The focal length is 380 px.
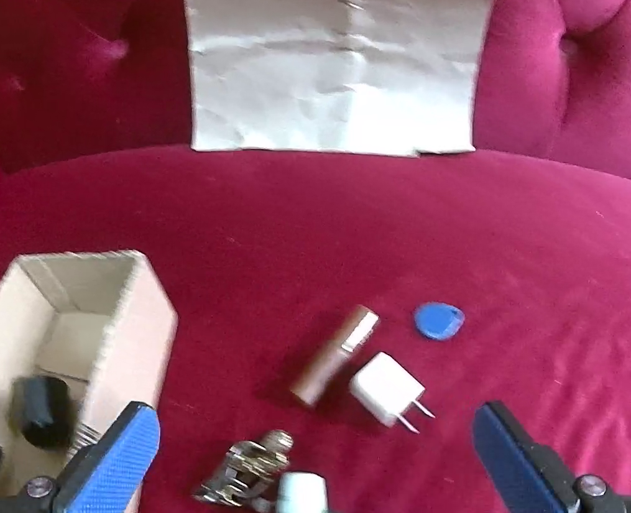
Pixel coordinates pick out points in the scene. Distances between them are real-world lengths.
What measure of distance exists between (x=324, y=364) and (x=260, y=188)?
0.193 m

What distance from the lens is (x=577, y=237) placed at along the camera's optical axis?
0.302 meters

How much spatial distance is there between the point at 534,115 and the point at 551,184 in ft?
0.302

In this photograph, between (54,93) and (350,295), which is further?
(54,93)

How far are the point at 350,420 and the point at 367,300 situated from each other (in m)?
0.088

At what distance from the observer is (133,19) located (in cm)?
35.0

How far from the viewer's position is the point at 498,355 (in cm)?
23.3

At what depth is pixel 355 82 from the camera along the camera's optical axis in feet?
1.238

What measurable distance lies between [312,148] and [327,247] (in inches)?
5.82

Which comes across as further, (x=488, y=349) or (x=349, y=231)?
(x=349, y=231)

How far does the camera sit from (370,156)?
0.385m

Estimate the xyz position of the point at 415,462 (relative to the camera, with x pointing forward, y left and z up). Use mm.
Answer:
(193, -58, -118)

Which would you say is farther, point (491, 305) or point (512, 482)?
point (491, 305)

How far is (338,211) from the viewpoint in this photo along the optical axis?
32.9 cm

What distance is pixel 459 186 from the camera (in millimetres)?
348

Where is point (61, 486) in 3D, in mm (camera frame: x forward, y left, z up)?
(59, 57, -49)

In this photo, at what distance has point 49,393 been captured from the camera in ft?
0.612
